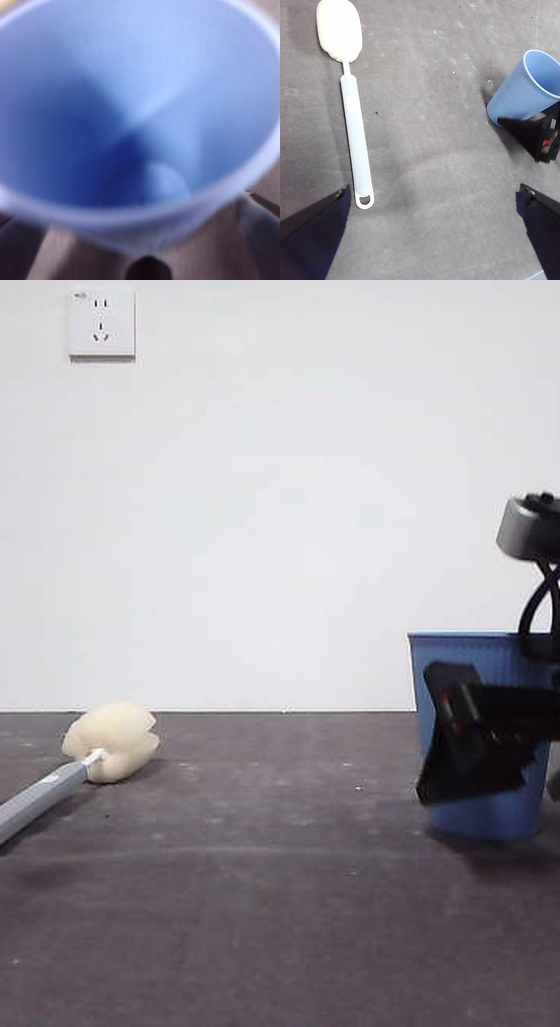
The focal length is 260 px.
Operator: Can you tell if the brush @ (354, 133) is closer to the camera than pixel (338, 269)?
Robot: No.
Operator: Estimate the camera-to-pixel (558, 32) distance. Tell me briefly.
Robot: About 66 cm.
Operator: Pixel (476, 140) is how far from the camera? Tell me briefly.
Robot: The camera is 39 cm from pixel (476, 140).
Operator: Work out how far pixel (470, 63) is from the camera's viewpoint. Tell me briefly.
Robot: Approximately 47 cm.
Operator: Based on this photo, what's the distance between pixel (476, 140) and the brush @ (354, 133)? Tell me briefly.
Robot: They're about 18 cm apart.
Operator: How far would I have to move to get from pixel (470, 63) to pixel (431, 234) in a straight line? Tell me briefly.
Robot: About 31 cm, straight-line.
